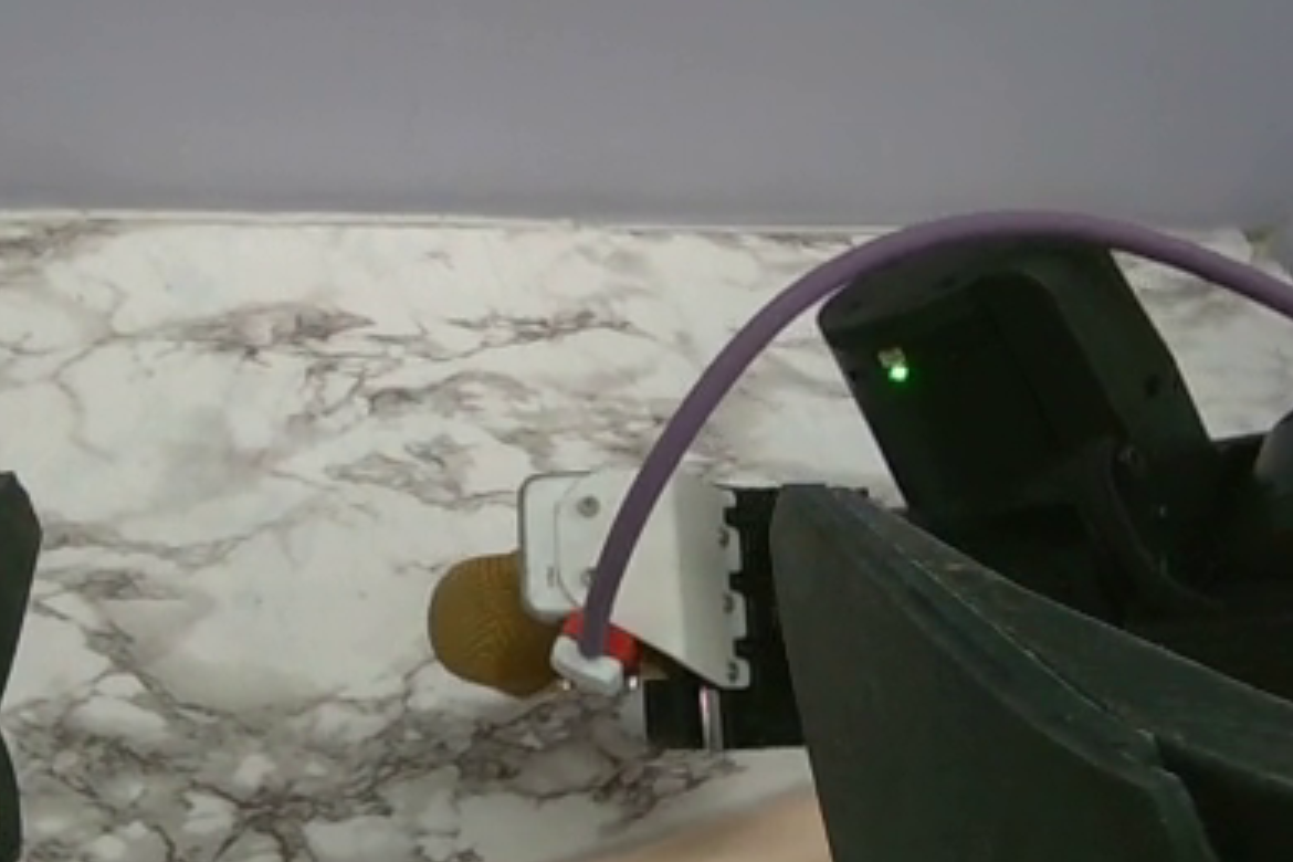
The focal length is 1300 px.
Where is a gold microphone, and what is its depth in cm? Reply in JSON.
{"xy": [492, 641], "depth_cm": 44.3}
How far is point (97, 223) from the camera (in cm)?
66.5
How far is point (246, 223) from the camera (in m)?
0.691
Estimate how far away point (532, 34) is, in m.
0.662
